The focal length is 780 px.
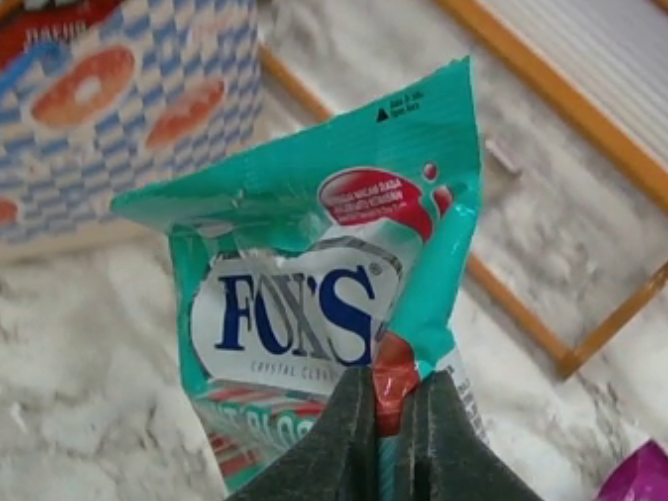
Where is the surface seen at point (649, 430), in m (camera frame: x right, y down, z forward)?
(0.214, 0.122, 0.503)

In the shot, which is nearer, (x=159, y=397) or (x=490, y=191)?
(x=159, y=397)

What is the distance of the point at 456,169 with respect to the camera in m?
0.132

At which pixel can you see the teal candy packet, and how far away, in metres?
(324, 284), 0.155 metres

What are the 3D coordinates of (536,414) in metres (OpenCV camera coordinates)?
(0.134, 0.109, 0.503)

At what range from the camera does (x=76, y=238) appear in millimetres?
472

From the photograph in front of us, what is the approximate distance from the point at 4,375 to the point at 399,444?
44.1 centimetres

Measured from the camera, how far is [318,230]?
15.8 cm

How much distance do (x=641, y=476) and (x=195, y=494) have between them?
0.260 metres

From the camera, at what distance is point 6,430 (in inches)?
18.71

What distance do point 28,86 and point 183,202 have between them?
13.6 centimetres

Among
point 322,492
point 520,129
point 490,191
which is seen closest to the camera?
point 322,492

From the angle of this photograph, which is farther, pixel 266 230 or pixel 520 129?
pixel 520 129

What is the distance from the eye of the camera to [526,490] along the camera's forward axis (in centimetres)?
8.4

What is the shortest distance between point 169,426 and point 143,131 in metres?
0.194

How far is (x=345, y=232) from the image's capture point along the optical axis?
0.494 ft

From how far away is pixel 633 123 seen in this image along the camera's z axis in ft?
1.597

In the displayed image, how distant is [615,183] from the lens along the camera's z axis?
0.606 meters
